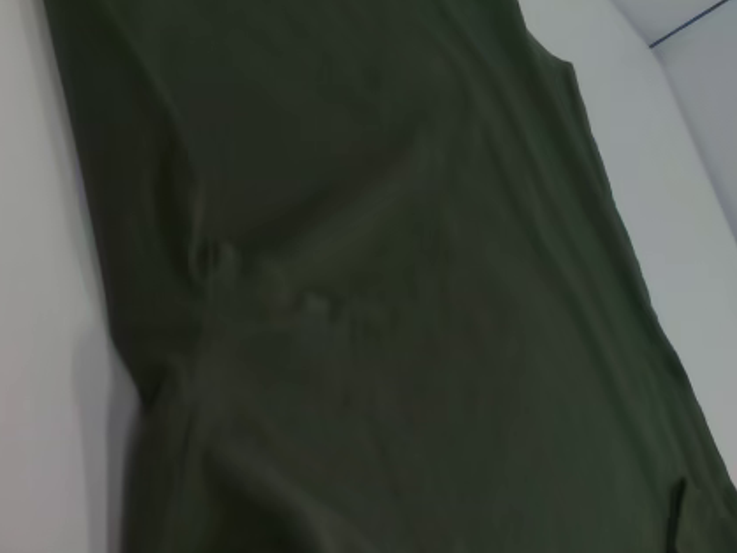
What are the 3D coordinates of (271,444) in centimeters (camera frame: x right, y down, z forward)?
(-2.7, 4.7, 29.8)

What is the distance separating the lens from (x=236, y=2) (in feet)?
1.415

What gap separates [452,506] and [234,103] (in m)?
0.163

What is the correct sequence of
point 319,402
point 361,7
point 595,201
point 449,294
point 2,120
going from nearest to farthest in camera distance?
point 2,120, point 319,402, point 449,294, point 361,7, point 595,201

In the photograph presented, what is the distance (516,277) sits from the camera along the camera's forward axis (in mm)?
544

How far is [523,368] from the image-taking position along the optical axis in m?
0.495

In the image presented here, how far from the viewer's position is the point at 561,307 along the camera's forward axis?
58.2 cm

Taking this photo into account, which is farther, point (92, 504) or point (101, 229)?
point (101, 229)

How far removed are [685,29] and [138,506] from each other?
1.144 m

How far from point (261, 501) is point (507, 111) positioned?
1.452 ft

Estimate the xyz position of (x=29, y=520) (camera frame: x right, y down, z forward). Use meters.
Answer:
(-0.073, 0.053, 0.228)

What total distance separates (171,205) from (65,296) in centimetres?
4.5

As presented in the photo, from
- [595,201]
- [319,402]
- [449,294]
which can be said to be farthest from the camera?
[595,201]

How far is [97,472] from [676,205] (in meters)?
0.806

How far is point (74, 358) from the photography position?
0.862ft

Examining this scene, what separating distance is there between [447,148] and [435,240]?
88mm

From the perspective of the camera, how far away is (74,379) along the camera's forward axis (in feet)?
0.851

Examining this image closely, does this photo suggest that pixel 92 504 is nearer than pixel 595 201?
Yes

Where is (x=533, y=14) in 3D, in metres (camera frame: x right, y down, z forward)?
(0.131, -0.209, 0.872)

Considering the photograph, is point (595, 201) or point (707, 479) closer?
point (707, 479)

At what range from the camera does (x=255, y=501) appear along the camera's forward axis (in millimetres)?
274

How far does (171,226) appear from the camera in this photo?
0.977 ft

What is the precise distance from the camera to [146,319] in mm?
281
